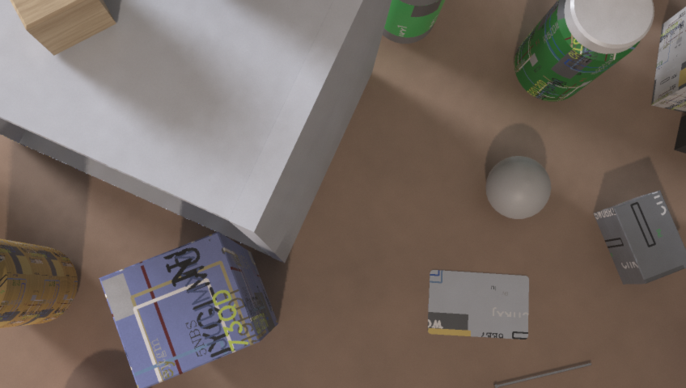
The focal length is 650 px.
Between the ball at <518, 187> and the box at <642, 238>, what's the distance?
They're about 113 mm apart.
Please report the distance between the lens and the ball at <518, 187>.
That's 520 mm.
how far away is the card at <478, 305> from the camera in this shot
Close to 555 mm.
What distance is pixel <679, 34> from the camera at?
About 563 mm.
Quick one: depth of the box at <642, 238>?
Roughly 530 mm.
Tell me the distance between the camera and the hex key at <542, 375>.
The camera is 547 mm from the hex key at <542, 375>.
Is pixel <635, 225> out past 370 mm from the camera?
Yes
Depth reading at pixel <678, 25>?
It's 569 mm away.
